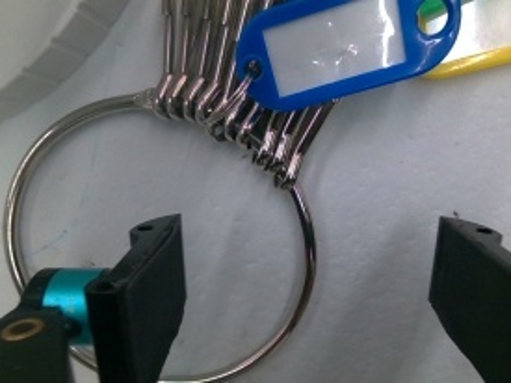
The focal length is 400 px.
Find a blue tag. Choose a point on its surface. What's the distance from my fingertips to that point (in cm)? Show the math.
Where the fingertips would meet: pixel (304, 249), depth ~ 11.4 cm
Blue tag: pixel (322, 49), depth ~ 8.5 cm
Ahead = object depth - fingertip depth = 8.5 - 11.4 = -2.9 cm
Right of the fingertips ~ 0.2 cm
Down from the fingertips ~ -4.4 cm
Distance = sqrt(ahead**2 + right**2 + down**2) = sqrt((-2.9)**2 + 0.2**2 + (-4.4)**2) = 5.3 cm
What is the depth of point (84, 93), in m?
0.108
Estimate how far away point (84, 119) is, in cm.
10.9
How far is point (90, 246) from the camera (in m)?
0.117
